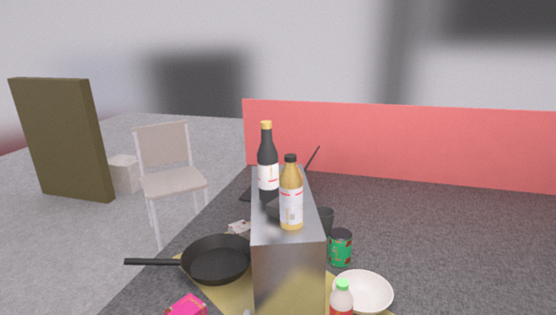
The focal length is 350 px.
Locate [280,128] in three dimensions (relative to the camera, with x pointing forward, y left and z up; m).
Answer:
(1.805, -0.012, 0.149)

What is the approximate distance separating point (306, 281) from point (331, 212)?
0.459 meters

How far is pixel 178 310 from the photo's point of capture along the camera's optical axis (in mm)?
926

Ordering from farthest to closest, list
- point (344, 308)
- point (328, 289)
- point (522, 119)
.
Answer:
point (522, 119) → point (328, 289) → point (344, 308)

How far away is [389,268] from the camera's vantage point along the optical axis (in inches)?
43.56

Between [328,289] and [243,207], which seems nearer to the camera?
[328,289]

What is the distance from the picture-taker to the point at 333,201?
4.997 ft

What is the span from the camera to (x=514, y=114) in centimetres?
145.5

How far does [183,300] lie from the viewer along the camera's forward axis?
959mm

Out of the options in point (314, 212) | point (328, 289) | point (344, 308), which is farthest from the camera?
point (328, 289)

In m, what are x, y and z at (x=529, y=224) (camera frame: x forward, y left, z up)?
(1.310, -0.953, -0.255)

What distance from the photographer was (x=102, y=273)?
2331 mm

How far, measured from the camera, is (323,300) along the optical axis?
877 mm

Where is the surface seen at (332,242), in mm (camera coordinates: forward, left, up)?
(1089, -172, -267)

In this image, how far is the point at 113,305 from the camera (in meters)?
0.992

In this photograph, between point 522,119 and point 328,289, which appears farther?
point 522,119

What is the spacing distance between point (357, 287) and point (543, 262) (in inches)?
24.69

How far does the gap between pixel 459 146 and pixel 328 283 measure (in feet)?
3.122

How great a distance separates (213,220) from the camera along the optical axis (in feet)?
4.593

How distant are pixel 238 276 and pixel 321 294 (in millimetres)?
302

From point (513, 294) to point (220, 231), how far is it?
0.960 metres

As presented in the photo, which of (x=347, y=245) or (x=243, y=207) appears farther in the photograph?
(x=243, y=207)

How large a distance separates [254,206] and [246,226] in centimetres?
32.5
